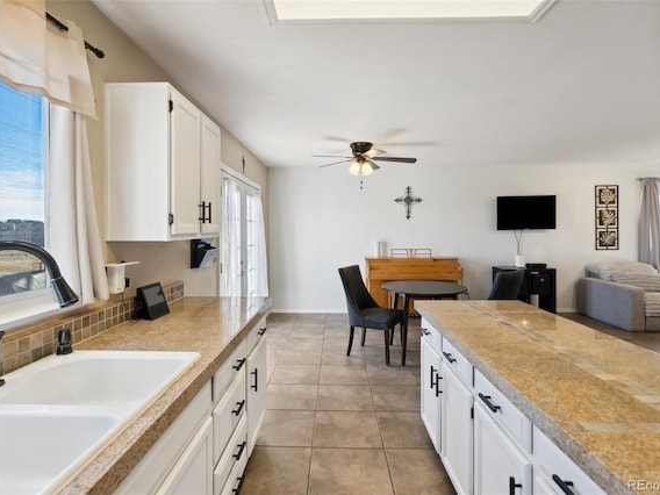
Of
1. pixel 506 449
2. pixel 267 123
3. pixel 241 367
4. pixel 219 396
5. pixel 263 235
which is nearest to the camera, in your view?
pixel 506 449

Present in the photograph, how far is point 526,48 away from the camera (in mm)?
1939

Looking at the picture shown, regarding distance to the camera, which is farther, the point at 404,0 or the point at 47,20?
the point at 404,0

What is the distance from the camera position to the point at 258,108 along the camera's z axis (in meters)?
2.85

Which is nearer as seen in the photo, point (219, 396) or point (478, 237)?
point (219, 396)

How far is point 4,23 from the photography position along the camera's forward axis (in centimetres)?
103

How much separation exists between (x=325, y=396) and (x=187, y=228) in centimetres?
176

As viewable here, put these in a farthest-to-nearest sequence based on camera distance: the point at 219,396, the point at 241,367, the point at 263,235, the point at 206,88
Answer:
the point at 263,235 → the point at 206,88 → the point at 241,367 → the point at 219,396

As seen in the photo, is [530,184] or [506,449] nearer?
[506,449]

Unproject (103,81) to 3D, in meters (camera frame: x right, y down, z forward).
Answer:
(-1.10, -0.80, 1.63)

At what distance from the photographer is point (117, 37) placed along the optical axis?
1.75 metres

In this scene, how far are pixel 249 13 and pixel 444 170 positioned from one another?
438 centimetres

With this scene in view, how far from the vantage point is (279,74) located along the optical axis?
2.25 m

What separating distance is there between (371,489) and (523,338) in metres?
1.12

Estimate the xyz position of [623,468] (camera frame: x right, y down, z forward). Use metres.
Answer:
(0.57, 0.43, 0.65)

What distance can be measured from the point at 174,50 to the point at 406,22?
4.33 feet

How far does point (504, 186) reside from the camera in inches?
211

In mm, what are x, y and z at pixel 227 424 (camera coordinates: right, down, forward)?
(-435, 751, 1419)

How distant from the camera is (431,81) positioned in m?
2.38

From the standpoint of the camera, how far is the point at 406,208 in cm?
542

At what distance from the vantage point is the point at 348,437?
2195mm

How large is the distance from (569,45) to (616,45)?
0.91 ft

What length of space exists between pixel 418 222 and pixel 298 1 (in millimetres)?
4134
